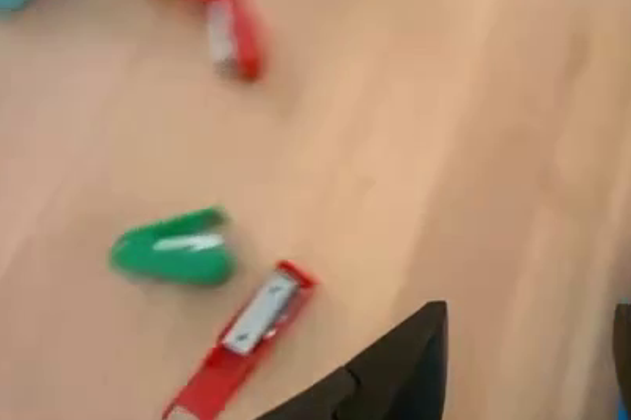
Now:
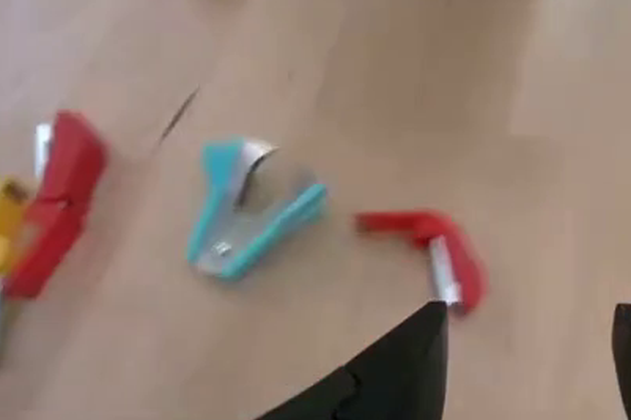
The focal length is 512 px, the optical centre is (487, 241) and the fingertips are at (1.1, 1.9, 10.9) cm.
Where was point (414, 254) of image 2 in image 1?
[191, 9]
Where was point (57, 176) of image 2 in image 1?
out of view
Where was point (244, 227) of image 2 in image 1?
out of view
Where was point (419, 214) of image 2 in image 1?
out of view
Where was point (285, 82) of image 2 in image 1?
out of view
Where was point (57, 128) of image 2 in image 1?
out of view
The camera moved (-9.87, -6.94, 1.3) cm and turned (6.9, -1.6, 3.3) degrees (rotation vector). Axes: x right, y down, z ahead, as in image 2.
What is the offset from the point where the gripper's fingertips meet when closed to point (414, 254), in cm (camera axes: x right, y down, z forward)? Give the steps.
Same point in image 1: (191, 9)
Lens distortion: small
Without the rotation = (191, 9) rotated by (-6.9, 1.6, -3.3) degrees = (212, 98)
Parallax in x = 212 - 414 = -202 px
Pixels from centre = 212 - 487 = -275 px
Depth = (focal length · move right - pixels from centre · move ahead) / parallax = (512 · (-9.87) - (-275) · 1.3) / (-202) = (-5053.44 - (-357.5)) / (-202) = -4695.94 / (-202) = 23.2 cm
Right of the camera = (x - centre x) · depth / focal length = (414 - 487) · 23.2 / 512 = -3.3 cm
Down from the camera = (y - centre y) · depth / focal length = (254 - 241) · 23.2 / 512 = 0.6 cm
Offset = (right, down, depth) - fingertips = (-3.3, 0.6, 23.2) - (1.1, 1.9, 10.9) = (-4.4, -1.3, 12.3) cm
Is that point where the fingertips would close? no
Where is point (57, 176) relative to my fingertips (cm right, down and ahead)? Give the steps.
Same point in image 1: out of view, so can't triangulate
Estimated depth ≈ 19.2 cm
Right of the camera ≈ -16.4 cm
Down from the camera ≈ -2.5 cm
Offset = (right, down, depth) - fingertips = (-16.4, -2.5, 19.2) - (1.1, 1.9, 10.9) = (-17.5, -4.4, 8.3) cm
Is that point where the fingertips would close? no
